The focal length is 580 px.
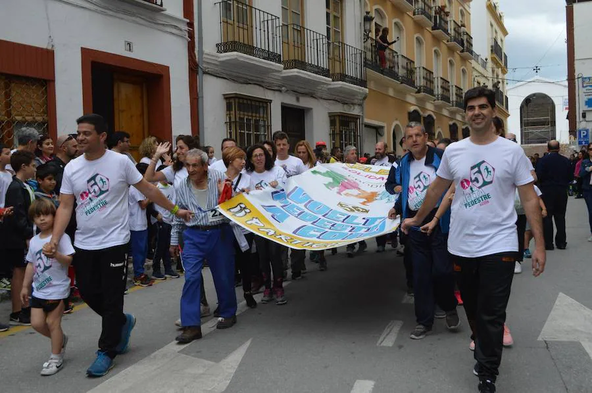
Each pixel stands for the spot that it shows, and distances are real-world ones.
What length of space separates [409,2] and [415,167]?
2173 centimetres

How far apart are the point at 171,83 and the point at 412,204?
8784mm

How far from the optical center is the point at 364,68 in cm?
2106

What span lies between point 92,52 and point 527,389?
9.69m

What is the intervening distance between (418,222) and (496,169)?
1026 millimetres

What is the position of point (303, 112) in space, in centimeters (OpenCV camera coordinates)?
(24, -267, 1838)

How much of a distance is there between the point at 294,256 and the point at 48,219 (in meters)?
3.87

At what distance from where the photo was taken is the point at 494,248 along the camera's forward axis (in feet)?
12.6

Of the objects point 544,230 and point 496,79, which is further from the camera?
point 496,79

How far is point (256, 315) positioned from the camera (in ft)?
20.7

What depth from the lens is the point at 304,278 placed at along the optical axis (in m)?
8.26

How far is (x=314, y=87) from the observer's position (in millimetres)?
18047

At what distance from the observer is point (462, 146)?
406cm

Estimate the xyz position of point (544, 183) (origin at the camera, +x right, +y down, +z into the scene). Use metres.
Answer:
(4.66, -0.25, 10.81)

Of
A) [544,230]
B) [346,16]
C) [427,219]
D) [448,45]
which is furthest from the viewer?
[448,45]

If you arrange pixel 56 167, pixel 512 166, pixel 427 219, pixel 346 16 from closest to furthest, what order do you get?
pixel 512 166, pixel 427 219, pixel 56 167, pixel 346 16

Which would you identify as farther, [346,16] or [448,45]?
[448,45]

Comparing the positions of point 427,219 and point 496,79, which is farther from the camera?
point 496,79

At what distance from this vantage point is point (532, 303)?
645cm

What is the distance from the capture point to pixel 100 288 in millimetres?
4730

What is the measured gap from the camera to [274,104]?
637 inches

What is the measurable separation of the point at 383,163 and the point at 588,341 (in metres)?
6.12

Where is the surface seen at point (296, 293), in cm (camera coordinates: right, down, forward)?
(0, 123, 734)
